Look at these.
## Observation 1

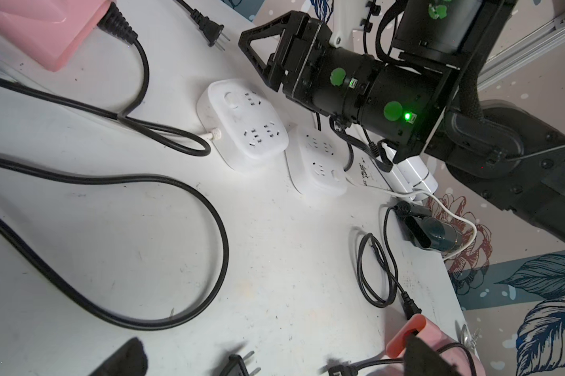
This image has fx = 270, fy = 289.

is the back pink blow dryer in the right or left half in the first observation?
left
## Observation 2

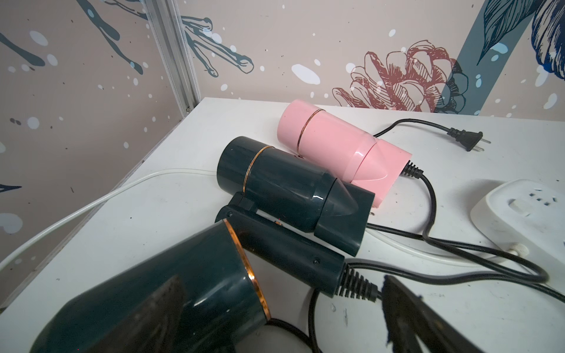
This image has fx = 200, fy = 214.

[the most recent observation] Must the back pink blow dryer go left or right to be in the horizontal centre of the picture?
left
